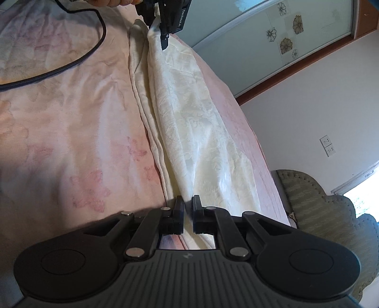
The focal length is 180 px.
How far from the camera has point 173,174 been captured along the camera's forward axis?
16.0cm

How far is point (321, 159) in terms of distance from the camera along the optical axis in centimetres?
122.4

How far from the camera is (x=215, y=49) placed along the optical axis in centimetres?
102.7

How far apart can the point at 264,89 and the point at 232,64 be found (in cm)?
51.2

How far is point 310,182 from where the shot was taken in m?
1.229

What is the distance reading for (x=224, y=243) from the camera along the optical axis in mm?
63

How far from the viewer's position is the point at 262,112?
1.566 metres

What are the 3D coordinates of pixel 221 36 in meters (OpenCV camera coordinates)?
(0.210, -0.803, 0.931)

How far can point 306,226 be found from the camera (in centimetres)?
118.6

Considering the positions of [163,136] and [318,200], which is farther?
[318,200]

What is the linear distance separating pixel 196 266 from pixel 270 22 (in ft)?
4.590

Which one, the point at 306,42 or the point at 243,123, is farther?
the point at 306,42

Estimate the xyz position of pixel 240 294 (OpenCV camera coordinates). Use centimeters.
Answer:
(1.4, 3.7, 3.8)

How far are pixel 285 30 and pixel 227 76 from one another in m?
0.659

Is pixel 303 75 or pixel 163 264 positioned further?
pixel 303 75

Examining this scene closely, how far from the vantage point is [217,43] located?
97.9 centimetres

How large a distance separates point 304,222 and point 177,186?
152.2 centimetres
